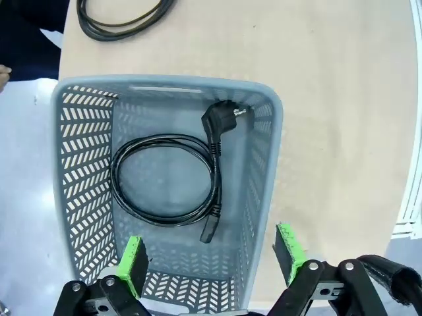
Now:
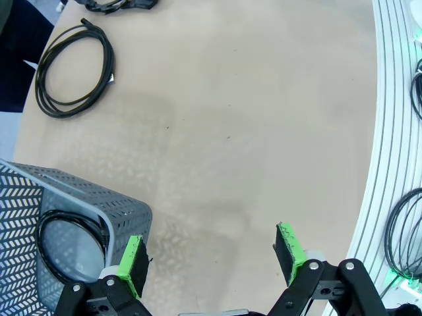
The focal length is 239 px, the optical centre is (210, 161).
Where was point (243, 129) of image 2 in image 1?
[322, 24]
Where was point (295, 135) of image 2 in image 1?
[362, 28]
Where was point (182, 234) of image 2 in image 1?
[288, 126]
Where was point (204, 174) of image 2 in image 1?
[298, 65]
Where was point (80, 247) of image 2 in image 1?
[174, 173]
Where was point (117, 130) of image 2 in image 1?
[197, 36]
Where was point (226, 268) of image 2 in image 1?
[330, 153]
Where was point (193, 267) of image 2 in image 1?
[302, 158]
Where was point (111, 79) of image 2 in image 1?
out of view
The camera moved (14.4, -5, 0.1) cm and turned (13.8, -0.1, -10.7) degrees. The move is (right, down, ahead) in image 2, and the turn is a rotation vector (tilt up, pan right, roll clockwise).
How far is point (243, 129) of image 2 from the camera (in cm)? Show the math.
Same point in image 1: (322, 24)
Lens distortion: too large to triangulate
Depth by eye ≈ 30.8 cm
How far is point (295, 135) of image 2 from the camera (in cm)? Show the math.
Same point in image 1: (362, 28)
Lens distortion: too large to triangulate
Depth by eye ≈ 30.1 cm
